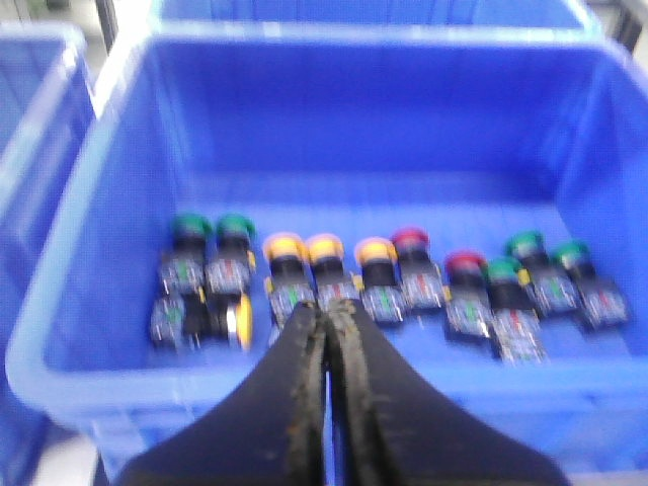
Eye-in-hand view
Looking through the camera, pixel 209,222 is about 46 cm away.
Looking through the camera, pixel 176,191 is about 50 cm away.
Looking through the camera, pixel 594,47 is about 45 cm away.
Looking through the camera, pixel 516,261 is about 46 cm away.
